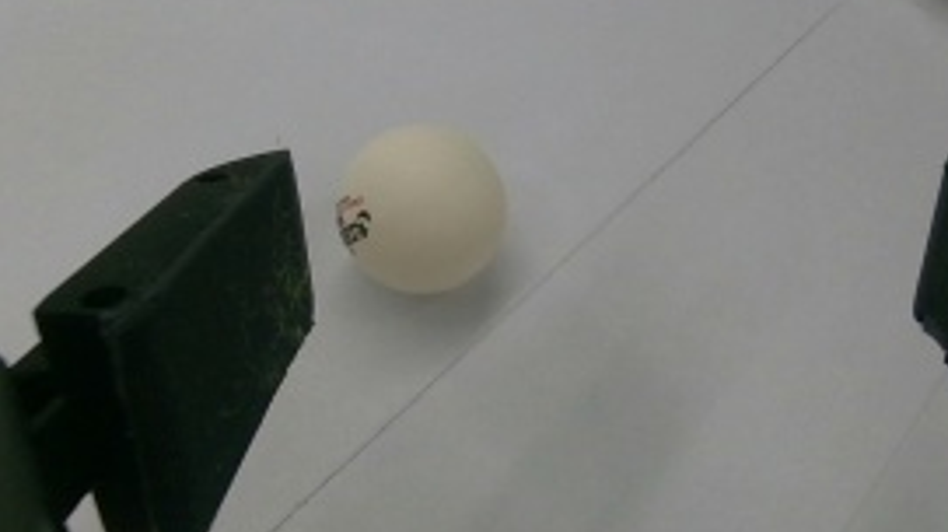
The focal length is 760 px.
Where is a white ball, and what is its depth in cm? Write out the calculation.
Position in the image: (421, 211)
Opposite edges: (337, 210), (505, 210)
Span in pixels = 505 - 337 = 168 px
Real span ≈ 3.8 cm
Distance from the camera = focal length * real span / span in pixels = 760 * 3.8 / 168 = 17.2 cm
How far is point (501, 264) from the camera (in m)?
0.197
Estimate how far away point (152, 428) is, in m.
0.069
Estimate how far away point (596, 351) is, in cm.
18.5
